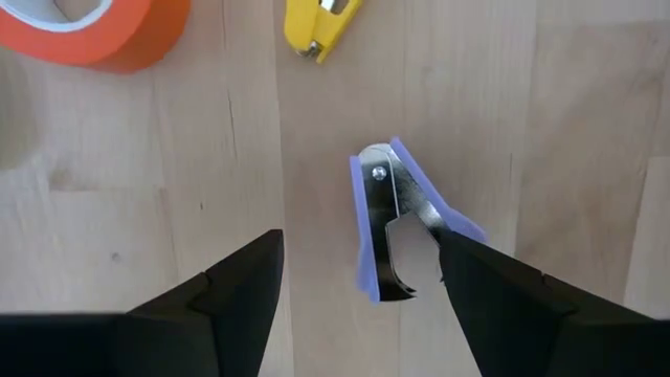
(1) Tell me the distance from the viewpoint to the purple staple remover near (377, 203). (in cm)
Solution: The depth is 12.1cm.
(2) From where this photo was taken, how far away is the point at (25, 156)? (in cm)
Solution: Close to 13.4cm.
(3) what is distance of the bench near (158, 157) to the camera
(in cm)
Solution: The depth is 13.4cm.
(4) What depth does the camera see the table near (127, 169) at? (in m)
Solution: Its depth is about 0.135m.
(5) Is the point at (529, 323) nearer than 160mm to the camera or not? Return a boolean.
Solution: true
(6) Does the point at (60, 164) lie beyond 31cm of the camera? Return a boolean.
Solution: false
